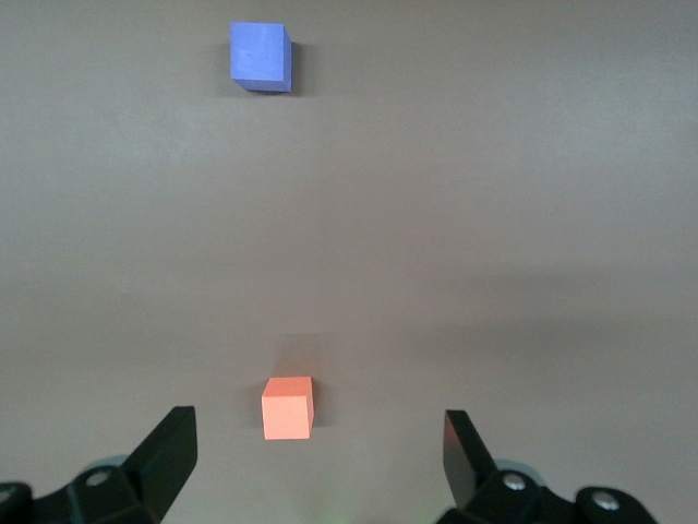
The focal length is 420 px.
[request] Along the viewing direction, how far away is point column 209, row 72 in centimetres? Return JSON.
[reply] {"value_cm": 53.1}
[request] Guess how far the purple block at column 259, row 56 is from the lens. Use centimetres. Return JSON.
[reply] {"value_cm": 47.2}
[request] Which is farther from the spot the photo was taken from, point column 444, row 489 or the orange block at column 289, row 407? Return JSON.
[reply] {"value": "point column 444, row 489"}
